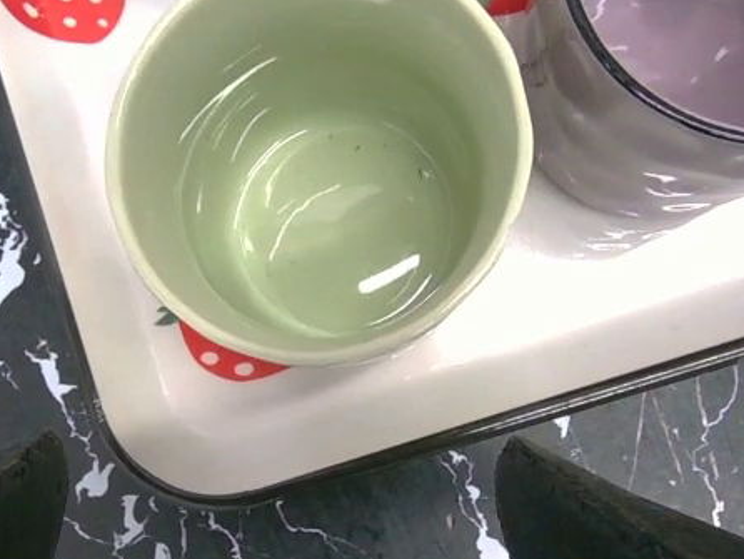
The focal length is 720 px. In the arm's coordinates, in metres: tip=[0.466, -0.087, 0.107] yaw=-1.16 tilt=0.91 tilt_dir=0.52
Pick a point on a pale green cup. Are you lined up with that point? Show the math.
Pale green cup: at (326, 77)
Going straight down, the gripper lands at: (317, 428)
Offset right in the picture ≈ 0.007 m
Offset up in the picture ≈ 0.089 m
Picture right, in the arm's axes = (cos(yaw), sin(yaw)) = (cos(-1.16), sin(-1.16)) = (0.399, -0.917)
Picture up, in the arm's axes = (-sin(yaw), cos(yaw)) = (0.917, 0.399)
Move = offset right * picture right + offset up * picture up = 0.007 * (0.399, -0.917) + 0.089 * (0.917, 0.399) = (0.084, 0.029) m
New position = tip + move = (0.466, -0.087) + (0.084, 0.029) = (0.550, -0.058) m
Length of the move = sqrt(0.084^2 + 0.029^2) = 0.089 m
Lined up (within 0.02 m)? 0.089 >= 0.02, so no
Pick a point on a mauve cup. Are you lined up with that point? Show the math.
Mauve cup: at (723, 65)
Going straight down, the gripper lands at: (317, 428)
Offset right in the picture ≈ 0.119 m
Offset up in the picture ≈ 0.106 m
Picture right, in the arm's axes = (cos(yaw), sin(yaw)) = (cos(-1.16), sin(-1.16)) = (0.399, -0.917)
Picture up, in the arm's axes = (-sin(yaw), cos(yaw)) = (0.917, 0.399)
Move = offset right * picture right + offset up * picture up = 0.119 * (0.399, -0.917) + 0.106 * (0.917, 0.399) = (0.145, -0.067) m
New position = tip + move = (0.466, -0.087) + (0.145, -0.067) = (0.611, -0.154) m
Length of the move = sqrt(0.145^2 + (-0.067)^2) = 0.160 m
Lined up (within 0.02 m)? 0.160 >= 0.02, so no
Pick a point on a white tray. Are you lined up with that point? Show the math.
White tray: at (571, 322)
Going straight down, the gripper lands at: (317, 428)
Offset right in the picture ≈ 0.077 m
Offset up in the picture ≈ 0.032 m
Picture right, in the arm's axes = (cos(yaw), sin(yaw)) = (cos(-1.16), sin(-1.16)) = (0.399, -0.917)
Picture up, in the arm's axes = (-sin(yaw), cos(yaw)) = (0.917, 0.399)
Move = offset right * picture right + offset up * picture up = 0.077 * (0.399, -0.917) + 0.032 * (0.917, 0.399) = (0.060, -0.058) m
New position = tip + move = (0.466, -0.087) + (0.060, -0.058) = (0.526, -0.145) m
Length of the move = sqrt(0.060^2 + (-0.058)^2) = 0.083 m
Lined up (within 0.02 m)? 0.083 >= 0.02, so no
